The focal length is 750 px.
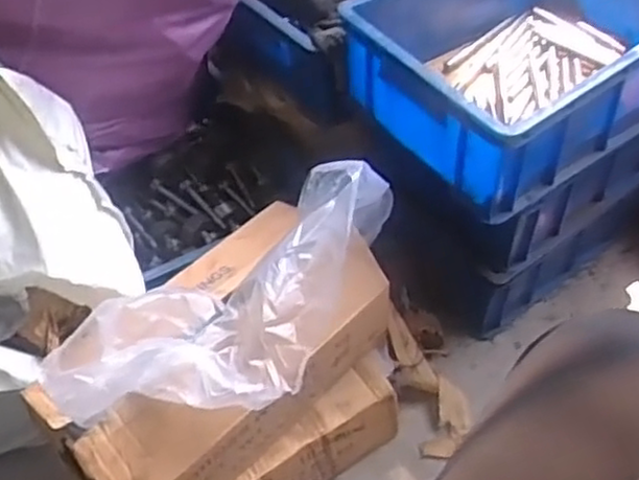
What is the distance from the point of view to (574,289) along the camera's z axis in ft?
3.79

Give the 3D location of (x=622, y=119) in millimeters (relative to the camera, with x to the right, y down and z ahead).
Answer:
(373, -148, 906)

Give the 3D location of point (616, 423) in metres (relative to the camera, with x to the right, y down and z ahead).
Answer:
(0.172, 0.106, 0.432)

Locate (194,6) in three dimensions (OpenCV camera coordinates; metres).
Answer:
(-0.147, -0.276, 0.885)

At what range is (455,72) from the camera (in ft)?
3.36

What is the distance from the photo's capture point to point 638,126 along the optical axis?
0.94 meters

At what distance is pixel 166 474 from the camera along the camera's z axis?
2.385 feet

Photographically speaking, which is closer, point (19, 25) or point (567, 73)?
point (19, 25)

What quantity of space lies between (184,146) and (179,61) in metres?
0.28

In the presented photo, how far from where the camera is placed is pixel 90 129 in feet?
3.18

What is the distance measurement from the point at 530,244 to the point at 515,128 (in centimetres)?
28.2

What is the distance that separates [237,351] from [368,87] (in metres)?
0.38

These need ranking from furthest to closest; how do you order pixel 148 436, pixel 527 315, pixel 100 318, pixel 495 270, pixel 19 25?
pixel 527 315, pixel 495 270, pixel 19 25, pixel 148 436, pixel 100 318

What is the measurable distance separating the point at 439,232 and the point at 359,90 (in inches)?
8.57

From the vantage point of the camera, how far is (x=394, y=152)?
1008mm

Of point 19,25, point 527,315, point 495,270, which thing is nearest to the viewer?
point 19,25

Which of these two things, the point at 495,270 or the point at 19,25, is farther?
the point at 495,270

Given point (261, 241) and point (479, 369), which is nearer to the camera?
point (261, 241)

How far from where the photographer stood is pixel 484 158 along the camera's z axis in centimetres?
78.2

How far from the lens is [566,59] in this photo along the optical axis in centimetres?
102.2

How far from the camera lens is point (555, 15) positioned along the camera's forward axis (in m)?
1.05

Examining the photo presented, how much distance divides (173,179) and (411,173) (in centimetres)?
37.2

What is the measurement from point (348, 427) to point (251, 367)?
23.2 cm
